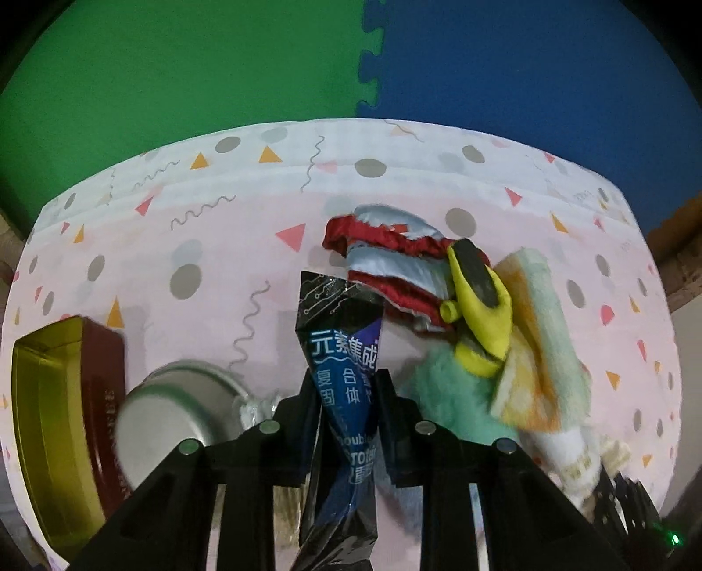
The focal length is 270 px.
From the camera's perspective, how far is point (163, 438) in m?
0.113

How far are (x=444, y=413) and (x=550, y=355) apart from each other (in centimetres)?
7.4

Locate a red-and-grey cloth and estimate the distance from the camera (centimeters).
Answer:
[390,268], 15.3 centimeters

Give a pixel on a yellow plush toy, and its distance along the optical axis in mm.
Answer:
[478,316], 126 mm

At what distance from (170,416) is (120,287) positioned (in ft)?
0.504

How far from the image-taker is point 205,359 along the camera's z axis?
0.170m

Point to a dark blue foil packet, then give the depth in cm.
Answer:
[342, 351], 10.1 cm

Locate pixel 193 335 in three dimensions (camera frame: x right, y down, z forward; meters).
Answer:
(-0.113, 0.024, 0.176)

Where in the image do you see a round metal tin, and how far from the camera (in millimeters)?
(175, 421), 118 millimeters

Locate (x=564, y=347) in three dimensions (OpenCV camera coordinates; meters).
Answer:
(0.128, 0.026, 0.118)

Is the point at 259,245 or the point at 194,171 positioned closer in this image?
the point at 259,245

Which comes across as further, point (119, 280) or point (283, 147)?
point (283, 147)

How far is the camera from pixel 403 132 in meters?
0.269

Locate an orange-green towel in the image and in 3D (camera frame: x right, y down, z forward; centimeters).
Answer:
(539, 343), at (11.7, 2.4, 13.0)

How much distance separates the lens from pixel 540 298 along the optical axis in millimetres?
135

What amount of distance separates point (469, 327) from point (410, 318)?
49mm

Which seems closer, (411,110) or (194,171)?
(194,171)

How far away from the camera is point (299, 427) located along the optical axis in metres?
0.079

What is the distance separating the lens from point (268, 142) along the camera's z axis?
255 millimetres

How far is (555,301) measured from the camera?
0.132 meters

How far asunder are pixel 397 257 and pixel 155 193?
0.892 ft

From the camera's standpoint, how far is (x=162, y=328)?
17.6 centimetres

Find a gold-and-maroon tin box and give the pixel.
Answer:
(57, 426)
